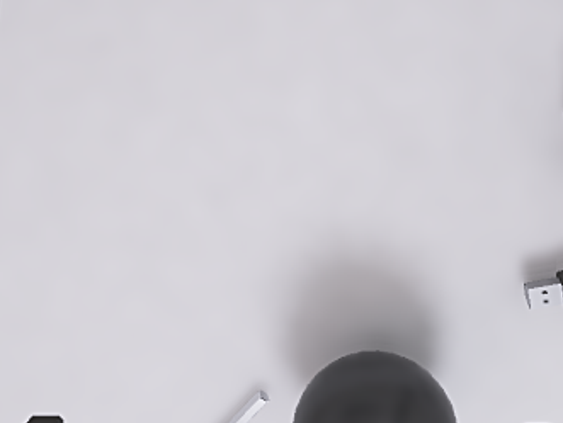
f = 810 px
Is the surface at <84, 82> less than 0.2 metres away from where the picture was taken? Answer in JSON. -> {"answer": false}
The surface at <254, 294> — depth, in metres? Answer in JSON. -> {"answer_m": 0.297}
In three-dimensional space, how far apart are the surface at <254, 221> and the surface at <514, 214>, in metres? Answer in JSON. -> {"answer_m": 0.091}
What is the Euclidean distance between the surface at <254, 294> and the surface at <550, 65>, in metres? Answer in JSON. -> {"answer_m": 0.131}
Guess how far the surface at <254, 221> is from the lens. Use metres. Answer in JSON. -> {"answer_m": 0.287}
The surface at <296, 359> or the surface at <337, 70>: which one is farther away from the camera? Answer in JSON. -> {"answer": "surface at <296, 359>"}
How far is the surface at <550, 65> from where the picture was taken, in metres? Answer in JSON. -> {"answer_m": 0.259}
